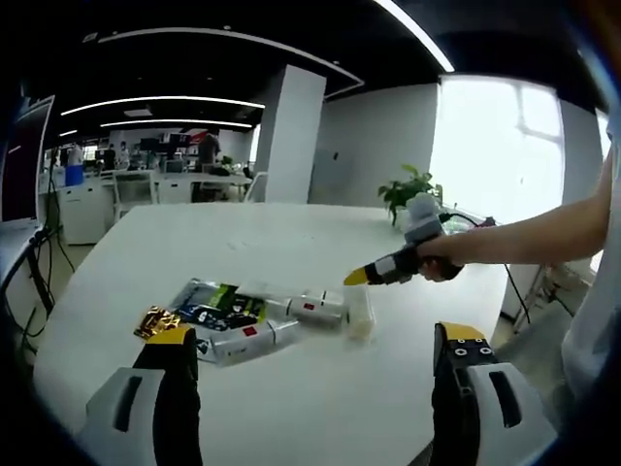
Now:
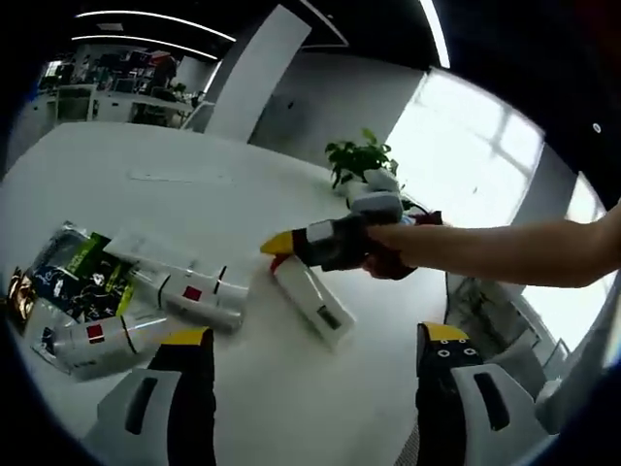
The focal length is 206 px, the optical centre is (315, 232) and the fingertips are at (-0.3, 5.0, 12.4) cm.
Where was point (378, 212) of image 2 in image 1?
[424, 237]
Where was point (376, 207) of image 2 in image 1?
[422, 235]
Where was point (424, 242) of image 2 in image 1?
[462, 245]
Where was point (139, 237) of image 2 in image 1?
[261, 283]
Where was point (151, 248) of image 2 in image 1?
[274, 287]
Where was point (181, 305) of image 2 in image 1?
[303, 313]
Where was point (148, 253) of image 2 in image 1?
[274, 290]
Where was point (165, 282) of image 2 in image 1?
[290, 302]
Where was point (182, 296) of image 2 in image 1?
[303, 308]
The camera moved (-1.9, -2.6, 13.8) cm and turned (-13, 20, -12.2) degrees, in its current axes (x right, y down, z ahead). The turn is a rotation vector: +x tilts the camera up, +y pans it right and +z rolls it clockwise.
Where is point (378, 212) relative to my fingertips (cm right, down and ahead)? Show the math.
In image 1: (424, 237)
Lens distortion: too large to triangulate
Estimated depth ≈ 23.9 cm
Right of the camera ≈ 7.6 cm
Down from the camera ≈ -2.5 cm
From the fingertips = (right, down, depth) − fingertips = (7.6, -2.5, 23.9) − (-0.3, 5.0, 12.4) = (7.9, -7.5, 11.5) cm
Would the fingertips close on that exact spot? no
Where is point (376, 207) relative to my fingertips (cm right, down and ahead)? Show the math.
In image 1: (422, 235)
Lens distortion: too large to triangulate
Estimated depth ≈ 24.0 cm
Right of the camera ≈ 7.4 cm
Down from the camera ≈ -3.1 cm
From the fingertips = (right, down, depth) − fingertips = (7.4, -3.1, 24.0) − (-0.3, 5.0, 12.4) = (7.7, -8.1, 11.6) cm
Would the fingertips close on that exact spot? no
